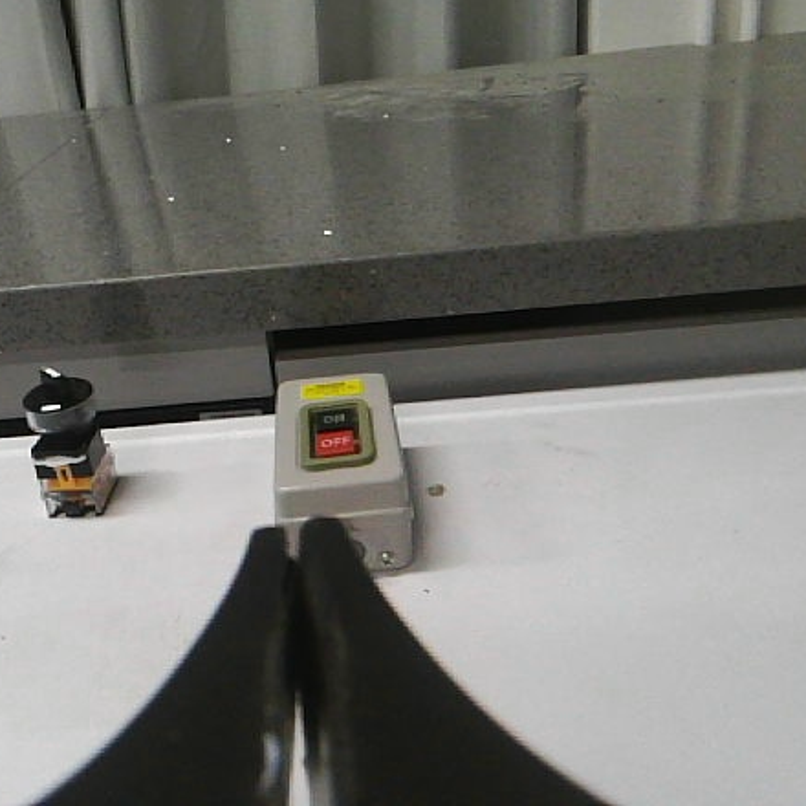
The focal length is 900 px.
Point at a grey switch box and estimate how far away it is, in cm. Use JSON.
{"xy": [337, 444], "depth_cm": 40.1}
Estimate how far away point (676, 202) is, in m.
0.519
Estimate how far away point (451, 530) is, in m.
0.420
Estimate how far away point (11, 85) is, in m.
1.087
